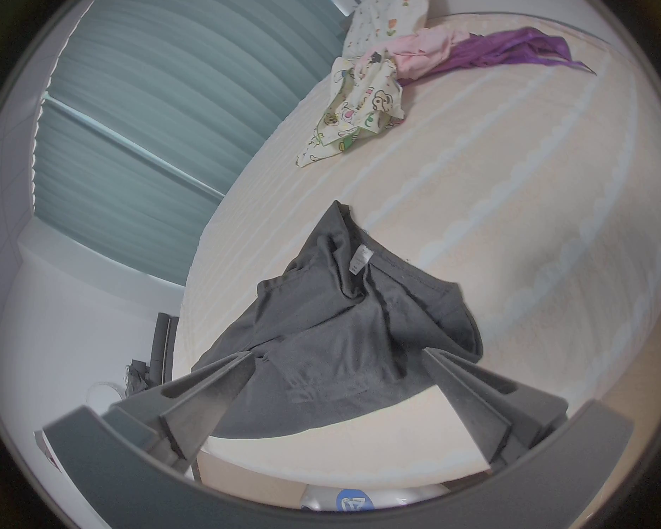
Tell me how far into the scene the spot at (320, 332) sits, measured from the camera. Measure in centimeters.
17.8 cm.
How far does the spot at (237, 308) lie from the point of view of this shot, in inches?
14.0 in.
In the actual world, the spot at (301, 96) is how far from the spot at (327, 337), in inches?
64.8 in.
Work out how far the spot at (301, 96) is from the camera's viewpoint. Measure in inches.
42.7 in.
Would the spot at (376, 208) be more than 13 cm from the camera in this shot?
Yes.
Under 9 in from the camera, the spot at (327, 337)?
Yes.
